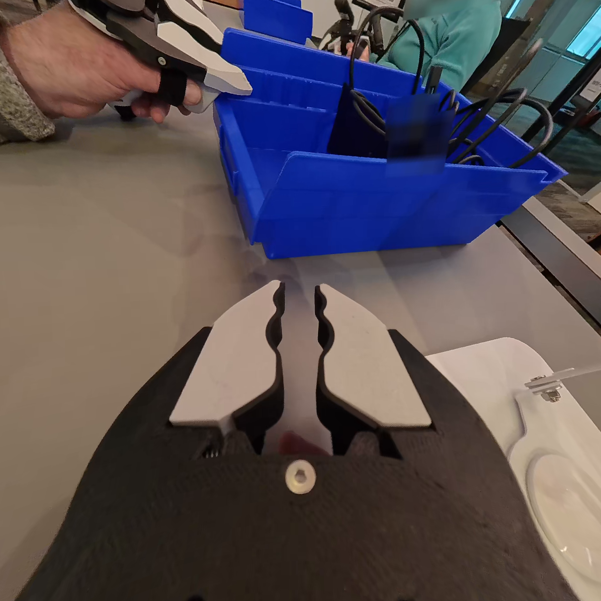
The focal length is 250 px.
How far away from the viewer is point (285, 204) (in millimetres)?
168

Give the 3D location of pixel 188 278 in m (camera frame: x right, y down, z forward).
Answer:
(-0.087, -0.017, 0.196)

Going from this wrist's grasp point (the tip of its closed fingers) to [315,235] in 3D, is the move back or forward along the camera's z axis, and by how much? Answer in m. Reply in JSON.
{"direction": "forward", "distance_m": 0.064}

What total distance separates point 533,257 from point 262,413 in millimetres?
443

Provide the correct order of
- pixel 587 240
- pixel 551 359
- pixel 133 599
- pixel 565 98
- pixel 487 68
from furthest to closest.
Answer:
pixel 587 240 → pixel 565 98 → pixel 487 68 → pixel 551 359 → pixel 133 599

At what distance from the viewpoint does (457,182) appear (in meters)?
0.197

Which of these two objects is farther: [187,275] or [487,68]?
[487,68]

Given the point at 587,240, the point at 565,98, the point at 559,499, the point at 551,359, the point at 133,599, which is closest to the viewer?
the point at 133,599

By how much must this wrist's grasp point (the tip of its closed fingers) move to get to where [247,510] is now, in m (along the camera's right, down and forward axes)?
(-0.010, 0.046, -0.099)

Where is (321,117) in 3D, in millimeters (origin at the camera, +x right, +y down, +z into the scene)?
(26, -228, 314)

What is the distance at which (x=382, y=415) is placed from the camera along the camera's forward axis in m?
0.065

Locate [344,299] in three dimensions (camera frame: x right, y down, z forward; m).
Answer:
(0.020, 0.000, 0.112)

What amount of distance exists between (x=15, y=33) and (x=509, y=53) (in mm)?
6242

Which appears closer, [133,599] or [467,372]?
[133,599]

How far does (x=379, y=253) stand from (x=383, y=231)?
38 millimetres

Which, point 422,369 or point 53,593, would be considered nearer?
point 53,593

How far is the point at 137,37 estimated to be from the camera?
0.192m

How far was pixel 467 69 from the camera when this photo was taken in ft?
2.564

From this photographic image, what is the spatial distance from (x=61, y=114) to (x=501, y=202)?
0.426 metres

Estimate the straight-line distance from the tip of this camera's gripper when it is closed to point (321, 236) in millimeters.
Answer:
85

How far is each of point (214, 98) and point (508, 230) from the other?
426mm

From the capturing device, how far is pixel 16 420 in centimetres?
12.7

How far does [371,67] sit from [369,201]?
224 millimetres

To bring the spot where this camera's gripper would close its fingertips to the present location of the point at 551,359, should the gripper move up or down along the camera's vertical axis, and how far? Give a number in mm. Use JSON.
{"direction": "down", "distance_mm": 65}

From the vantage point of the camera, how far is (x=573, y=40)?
3.843 metres

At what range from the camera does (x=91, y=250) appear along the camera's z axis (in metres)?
0.189

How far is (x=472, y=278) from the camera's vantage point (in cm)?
28.3
